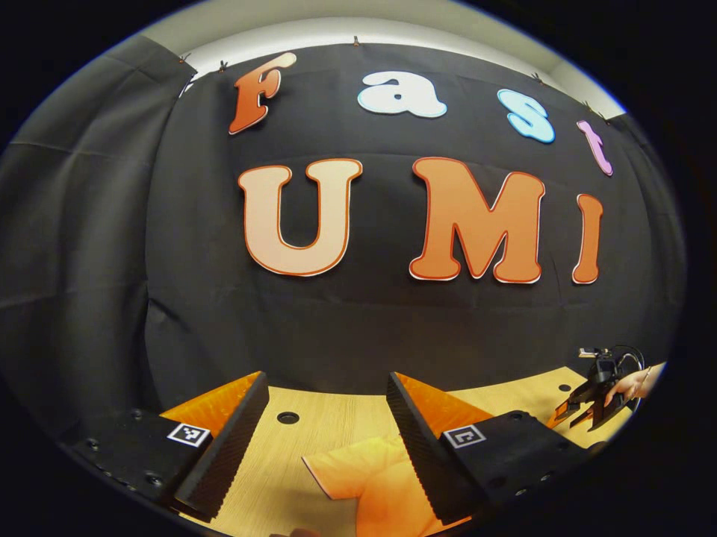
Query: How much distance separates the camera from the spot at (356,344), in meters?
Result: about 0.618 m
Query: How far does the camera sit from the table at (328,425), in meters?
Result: about 0.471 m
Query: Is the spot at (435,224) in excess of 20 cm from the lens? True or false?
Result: true
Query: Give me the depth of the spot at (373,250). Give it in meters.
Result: about 0.570 m
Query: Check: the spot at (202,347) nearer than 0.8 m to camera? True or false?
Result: true
